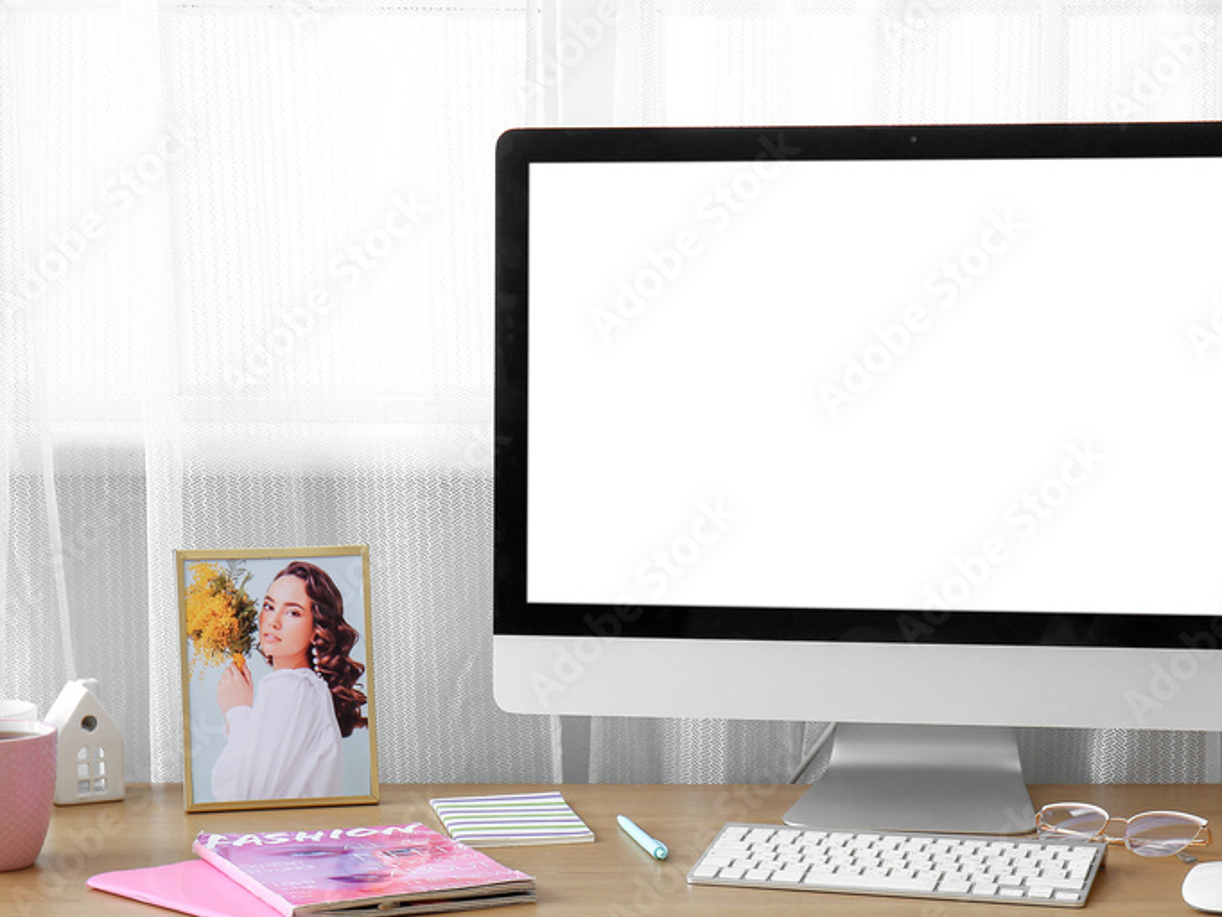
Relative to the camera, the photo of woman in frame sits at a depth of 168 centimeters.
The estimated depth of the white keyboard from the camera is 146 centimeters.
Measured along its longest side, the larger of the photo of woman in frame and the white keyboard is the white keyboard.
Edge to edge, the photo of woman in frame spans 14 centimeters.
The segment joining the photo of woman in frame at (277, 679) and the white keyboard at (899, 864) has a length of 54 centimeters.
